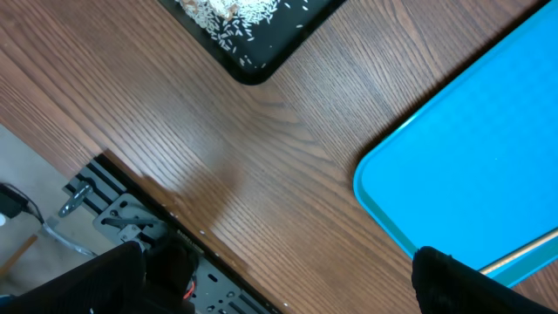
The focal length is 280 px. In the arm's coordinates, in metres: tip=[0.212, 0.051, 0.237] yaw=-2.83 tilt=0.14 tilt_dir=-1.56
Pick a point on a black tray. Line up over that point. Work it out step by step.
Black tray: pixel (277, 35)
Where the gripper would land: (271, 119)
Error right in the picture ≈ 0.006 m
Error up in the picture ≈ 0.091 m
Picture right, in the arm's axes = (cos(yaw), sin(yaw)) = (cos(-2.83), sin(-2.83)) = (-0.952, -0.307)
Picture up, in the arm's axes = (-sin(yaw), cos(yaw)) = (0.307, -0.952)
Move = error right * picture right + error up * picture up = 0.006 * (-0.952, -0.307) + 0.091 * (0.307, -0.952) = (0.022, -0.088) m
New position = tip + move = (0.212, 0.051) + (0.022, -0.088) = (0.234, -0.037) m
Length of the move = sqrt(0.022^2 + (-0.088)^2) = 0.091 m
Lined up before the move (within 0.02 m)? 0.091 >= 0.02, so no
